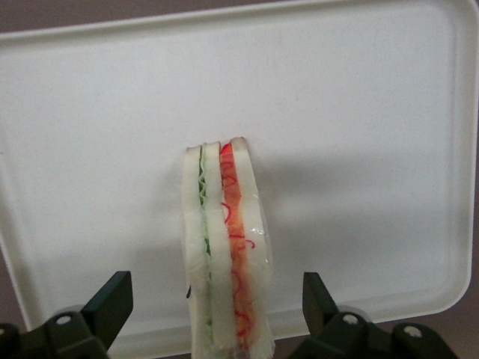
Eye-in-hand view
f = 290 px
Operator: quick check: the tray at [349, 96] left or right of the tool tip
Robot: right
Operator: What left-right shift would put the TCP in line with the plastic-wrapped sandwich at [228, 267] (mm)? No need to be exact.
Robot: right 5
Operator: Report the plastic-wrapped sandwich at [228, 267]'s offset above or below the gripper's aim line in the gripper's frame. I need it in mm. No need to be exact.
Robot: up 5
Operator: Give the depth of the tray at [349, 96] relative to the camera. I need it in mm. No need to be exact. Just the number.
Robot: 225
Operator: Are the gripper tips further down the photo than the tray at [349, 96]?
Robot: yes
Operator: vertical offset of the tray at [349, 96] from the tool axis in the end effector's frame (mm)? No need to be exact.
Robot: up 108
